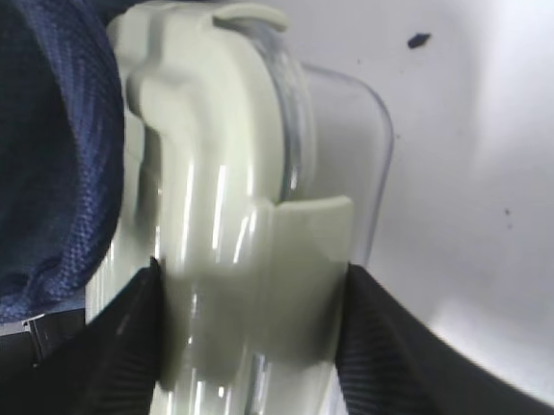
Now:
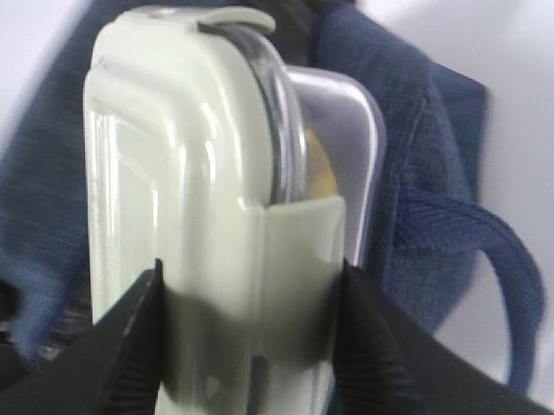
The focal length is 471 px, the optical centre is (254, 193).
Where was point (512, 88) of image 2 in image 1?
out of view
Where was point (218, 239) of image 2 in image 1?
moved
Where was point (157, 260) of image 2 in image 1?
moved
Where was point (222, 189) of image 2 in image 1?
moved
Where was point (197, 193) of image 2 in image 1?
moved
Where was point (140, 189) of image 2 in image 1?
moved
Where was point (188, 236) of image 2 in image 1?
moved
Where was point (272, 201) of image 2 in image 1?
moved
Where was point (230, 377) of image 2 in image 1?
moved
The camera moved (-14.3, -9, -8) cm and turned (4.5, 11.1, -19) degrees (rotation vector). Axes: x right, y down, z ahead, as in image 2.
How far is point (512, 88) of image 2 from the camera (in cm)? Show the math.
In image 1: out of view, so can't triangulate
Depth by eye ≈ 27.6 cm
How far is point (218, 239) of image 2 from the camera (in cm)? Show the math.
In image 1: it moved, so can't triangulate
Depth by eye ≈ 9.3 cm
